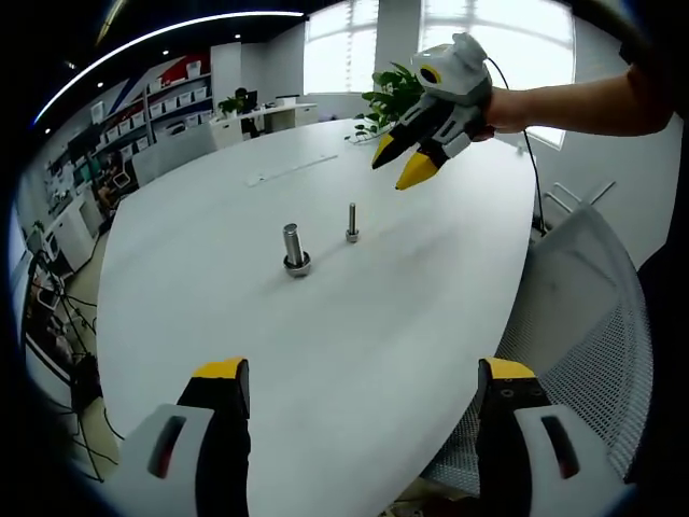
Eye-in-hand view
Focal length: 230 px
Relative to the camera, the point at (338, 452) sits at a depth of 13.8 centimetres.
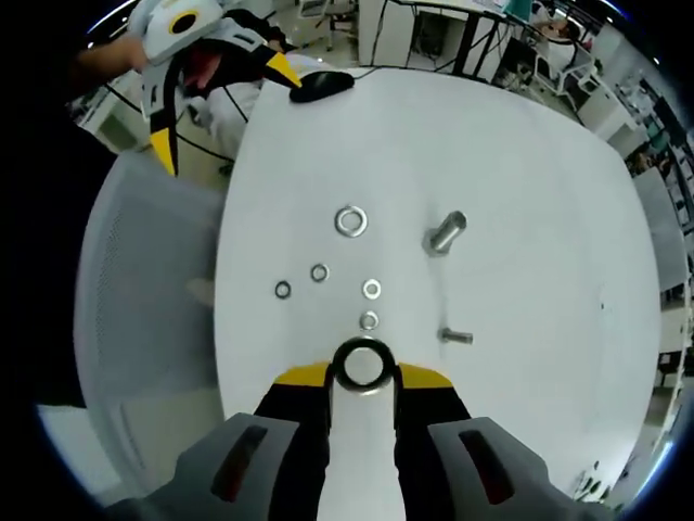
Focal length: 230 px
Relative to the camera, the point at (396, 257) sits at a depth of 23.6 centimetres.
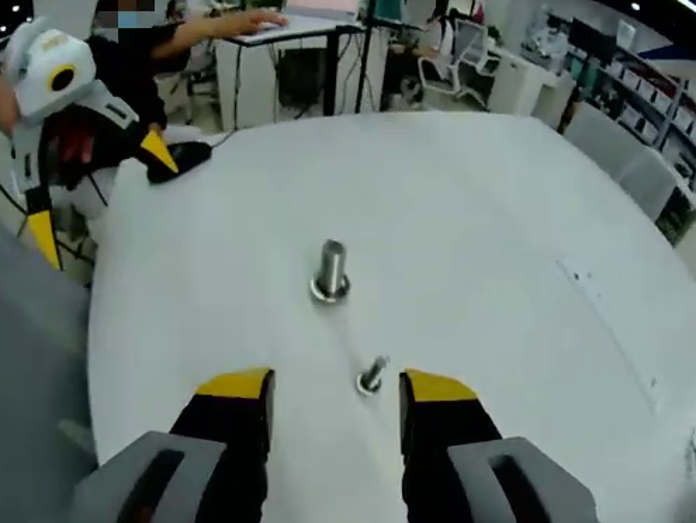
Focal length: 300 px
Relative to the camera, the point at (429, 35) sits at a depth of 158.5 centimetres.
